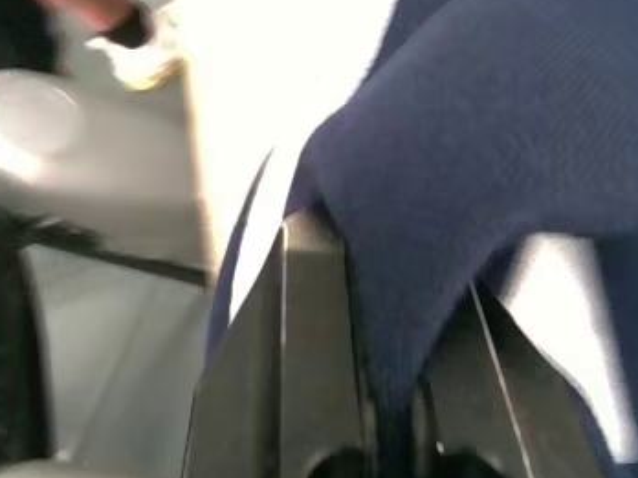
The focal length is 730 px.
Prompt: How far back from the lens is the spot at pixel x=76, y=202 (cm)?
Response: About 43.3 cm.

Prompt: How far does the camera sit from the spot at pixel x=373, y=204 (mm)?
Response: About 74 mm.

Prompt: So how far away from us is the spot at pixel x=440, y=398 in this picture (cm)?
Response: About 6.4 cm.

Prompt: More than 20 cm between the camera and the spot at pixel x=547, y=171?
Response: No.

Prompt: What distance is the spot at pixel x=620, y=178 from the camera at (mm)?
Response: About 84 mm.

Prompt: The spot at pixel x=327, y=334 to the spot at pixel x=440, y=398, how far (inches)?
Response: About 0.4 in.

